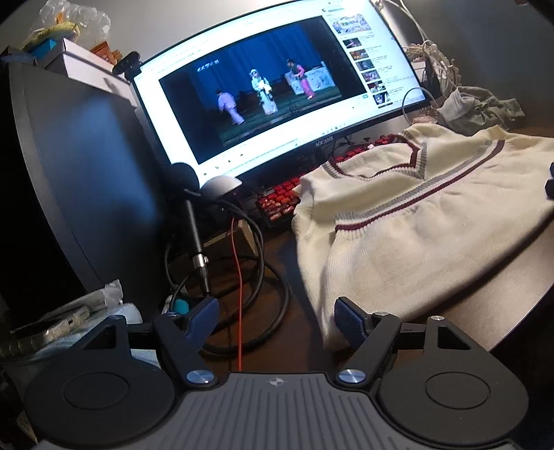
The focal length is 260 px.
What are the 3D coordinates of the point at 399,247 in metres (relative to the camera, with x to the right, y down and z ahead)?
(0.100, 0.005, 0.196)

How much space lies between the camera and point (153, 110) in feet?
1.451

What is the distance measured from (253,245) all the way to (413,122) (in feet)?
1.814

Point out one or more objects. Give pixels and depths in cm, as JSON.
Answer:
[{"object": "microphone", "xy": [188, 193], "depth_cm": 37.4}, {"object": "dark tower", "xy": [86, 172], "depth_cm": 25.7}, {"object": "vest", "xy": [415, 228], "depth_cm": 21.5}, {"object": "red keyboard", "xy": [280, 197], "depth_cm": 45.9}]

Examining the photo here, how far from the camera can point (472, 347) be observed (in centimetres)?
6.2

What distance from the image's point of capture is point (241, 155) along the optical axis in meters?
0.489

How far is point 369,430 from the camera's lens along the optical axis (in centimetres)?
4.1

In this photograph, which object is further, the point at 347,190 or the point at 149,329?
the point at 347,190

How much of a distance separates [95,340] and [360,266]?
7.26 inches

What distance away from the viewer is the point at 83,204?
237 millimetres

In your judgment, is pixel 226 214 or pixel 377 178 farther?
pixel 226 214

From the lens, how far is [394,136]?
1.487ft

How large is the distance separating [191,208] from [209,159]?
16.0 cm

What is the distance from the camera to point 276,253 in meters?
0.349

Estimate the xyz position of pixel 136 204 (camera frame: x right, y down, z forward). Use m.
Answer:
(-0.229, -0.061, 0.369)

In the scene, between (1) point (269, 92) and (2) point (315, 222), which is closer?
(2) point (315, 222)

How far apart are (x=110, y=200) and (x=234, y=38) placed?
0.418 metres

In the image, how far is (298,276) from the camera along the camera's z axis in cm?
26.7
